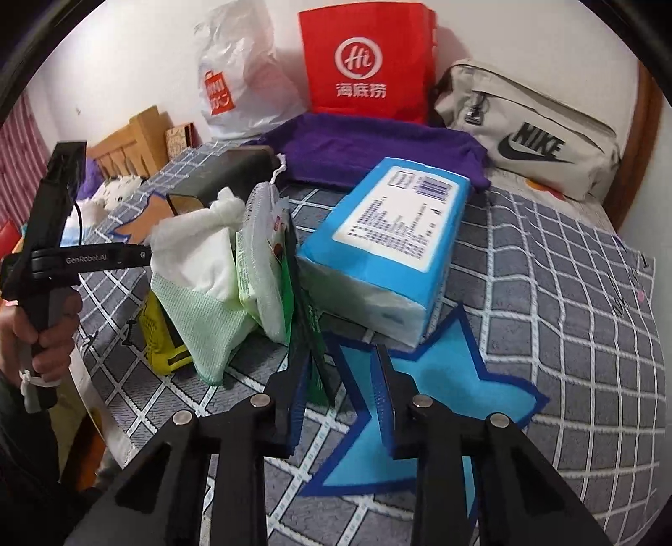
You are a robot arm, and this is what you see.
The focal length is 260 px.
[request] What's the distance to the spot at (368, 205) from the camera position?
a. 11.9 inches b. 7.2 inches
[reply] b. 7.2 inches
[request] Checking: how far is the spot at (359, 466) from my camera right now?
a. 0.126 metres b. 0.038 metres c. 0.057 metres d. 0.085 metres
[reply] a. 0.126 metres
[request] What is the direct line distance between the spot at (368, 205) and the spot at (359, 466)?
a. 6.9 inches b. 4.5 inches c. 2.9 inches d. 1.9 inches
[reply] a. 6.9 inches
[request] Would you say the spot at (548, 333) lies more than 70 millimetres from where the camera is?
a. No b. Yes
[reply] b. Yes
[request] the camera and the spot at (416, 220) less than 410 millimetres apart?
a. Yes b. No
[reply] a. Yes
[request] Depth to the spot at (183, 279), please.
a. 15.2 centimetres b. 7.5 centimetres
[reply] a. 15.2 centimetres
